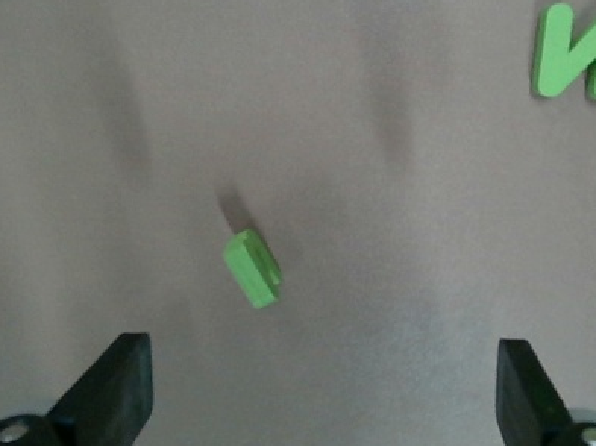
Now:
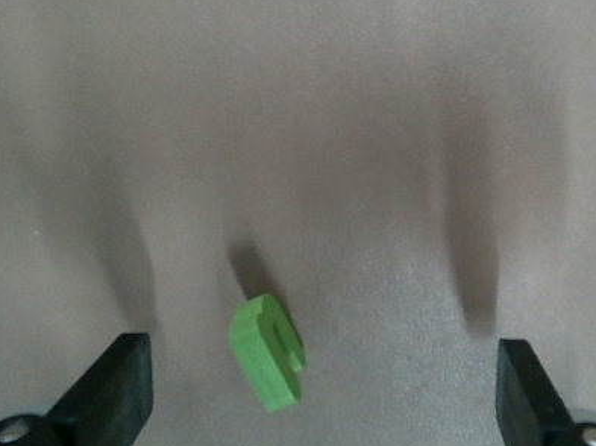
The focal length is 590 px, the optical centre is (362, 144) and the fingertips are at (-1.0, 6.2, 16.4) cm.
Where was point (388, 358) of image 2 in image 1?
[343, 272]
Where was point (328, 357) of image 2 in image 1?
[298, 274]
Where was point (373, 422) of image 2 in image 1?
[336, 322]
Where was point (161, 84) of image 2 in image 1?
[161, 79]
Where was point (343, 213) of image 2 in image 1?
[302, 166]
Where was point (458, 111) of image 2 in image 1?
[380, 86]
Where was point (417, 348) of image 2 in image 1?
[363, 264]
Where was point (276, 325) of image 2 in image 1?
[258, 250]
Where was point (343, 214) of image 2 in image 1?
[302, 168]
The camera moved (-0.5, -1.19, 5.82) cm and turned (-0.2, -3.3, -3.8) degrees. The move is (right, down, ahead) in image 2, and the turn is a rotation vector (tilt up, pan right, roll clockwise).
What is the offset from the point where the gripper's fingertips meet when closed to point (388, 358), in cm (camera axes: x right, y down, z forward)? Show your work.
In image 1: (343, 272)
Lens distortion: small
Without the rotation = (343, 272) rotated by (0.2, 3.3, 3.8) degrees = (369, 269)
Shift in y = 269 − 358 = -89 px
Pixels from centre = 269 − 144 = 125 px
Depth = (focal length × move down − pixels from centre × move ahead) / shift = (590 × (-1.19) − 125 × 5.82) / (-89) = (-702.1 − 727.5) / (-89) = -1429.6 / (-89) = 16.1 cm
Right of the camera = (x − centre x) × depth / focal length = (388 − 362) × 16.1 / 590 = 0.7 cm
Down from the camera = (y − centre y) × depth / focal length = (358 − 144) × 16.1 / 590 = 5.8 cm
From the fingertips = (right, down, depth) − fingertips = (0.7, 5.8, 16.1) − (-1.0, 6.2, 16.4) = (1.7, -0.4, -0.3) cm
Between the fingers? yes
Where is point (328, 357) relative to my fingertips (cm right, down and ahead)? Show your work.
In image 1: (298, 274)
Lens distortion: small
Without the rotation = (298, 274) rotated by (0.2, 3.3, 3.8) degrees = (324, 268)
Shift in y = 268 − 357 = -89 px
Pixels from centre = 268 − 144 = 124 px
Depth = (focal length × move down − pixels from centre × move ahead) / shift = (590 × (-1.19) − 124 × 5.82) / (-89) = (-702.1 − 721.68) / (-89) = -1423.78 / (-89) = 16.0 cm
Right of the camera = (x − centre x) × depth / focal length = (328 − 362) × 16.0 / 590 = -0.9 cm
Down from the camera = (y − centre y) × depth / focal length = (357 − 144) × 16.0 / 590 = 5.8 cm
From the fingertips = (right, down, depth) − fingertips = (-0.9, 5.8, 16.0) − (-1.0, 6.2, 16.4) = (0.1, -0.4, -0.4) cm
Between the fingers? yes
